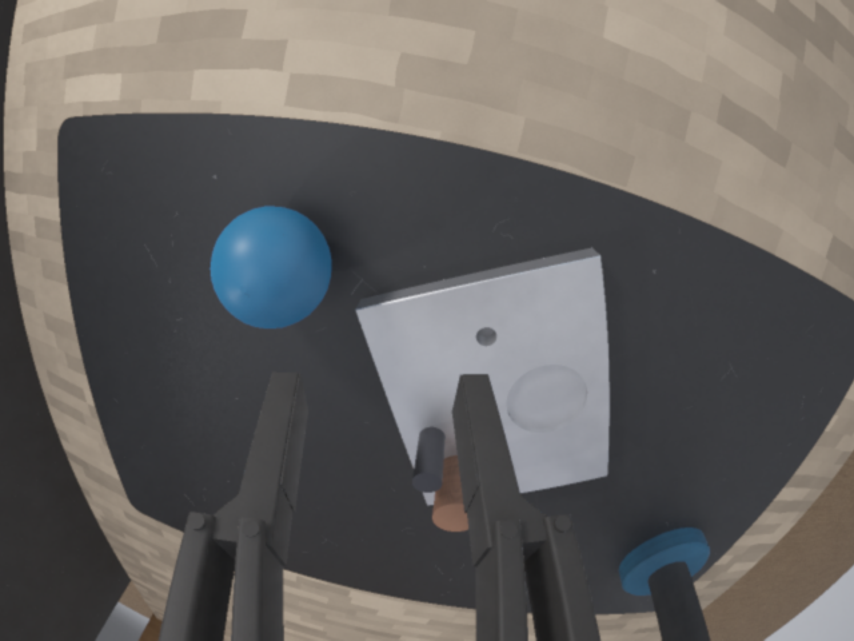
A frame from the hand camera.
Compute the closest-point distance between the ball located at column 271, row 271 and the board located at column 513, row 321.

About 2 cm

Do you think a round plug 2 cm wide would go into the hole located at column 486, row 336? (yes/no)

No

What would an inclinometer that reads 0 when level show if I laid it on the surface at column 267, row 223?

About 62 degrees

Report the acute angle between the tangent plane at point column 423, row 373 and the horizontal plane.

About 0 degrees

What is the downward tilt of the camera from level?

About 65 degrees

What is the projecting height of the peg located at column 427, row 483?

About 4 cm

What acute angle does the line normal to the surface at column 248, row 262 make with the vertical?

About 23 degrees

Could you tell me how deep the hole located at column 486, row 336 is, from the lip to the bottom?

About 1 cm

